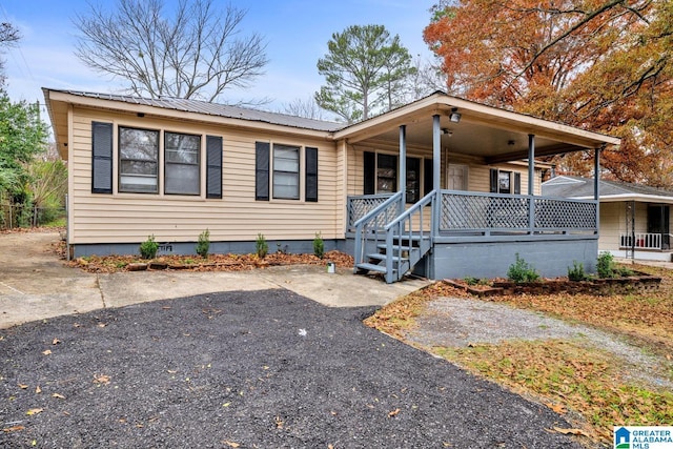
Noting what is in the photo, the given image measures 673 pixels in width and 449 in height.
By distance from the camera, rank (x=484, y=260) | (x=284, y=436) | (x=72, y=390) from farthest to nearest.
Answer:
(x=484, y=260), (x=72, y=390), (x=284, y=436)

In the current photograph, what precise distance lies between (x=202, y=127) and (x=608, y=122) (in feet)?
60.5

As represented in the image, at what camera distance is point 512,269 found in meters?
6.93

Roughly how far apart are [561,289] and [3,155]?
17.3m

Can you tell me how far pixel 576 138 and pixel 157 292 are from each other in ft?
30.6

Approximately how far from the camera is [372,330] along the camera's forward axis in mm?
3844

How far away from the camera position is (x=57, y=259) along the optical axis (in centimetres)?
725

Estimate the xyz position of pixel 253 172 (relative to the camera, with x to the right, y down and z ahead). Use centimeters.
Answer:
(-183, -114, 845)

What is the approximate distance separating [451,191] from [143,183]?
5897 millimetres

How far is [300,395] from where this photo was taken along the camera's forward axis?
2.36m

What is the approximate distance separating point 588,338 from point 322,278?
3.80 m

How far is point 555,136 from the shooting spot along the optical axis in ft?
28.5

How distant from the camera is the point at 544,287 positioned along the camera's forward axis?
22.6 ft

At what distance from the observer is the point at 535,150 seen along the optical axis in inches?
414

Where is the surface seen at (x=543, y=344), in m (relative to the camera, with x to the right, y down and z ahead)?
(2.01, 1.17, 3.71)

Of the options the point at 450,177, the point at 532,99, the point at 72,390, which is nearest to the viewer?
the point at 72,390

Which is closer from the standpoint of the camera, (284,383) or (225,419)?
(225,419)

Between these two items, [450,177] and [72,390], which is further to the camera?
[450,177]

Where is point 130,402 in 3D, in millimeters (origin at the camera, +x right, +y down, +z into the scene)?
(-1171, 1012, 2170)

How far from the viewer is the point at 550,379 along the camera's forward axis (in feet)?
9.25

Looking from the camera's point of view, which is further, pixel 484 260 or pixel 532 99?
pixel 532 99

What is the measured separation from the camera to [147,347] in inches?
119

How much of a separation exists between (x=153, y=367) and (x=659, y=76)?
434 inches
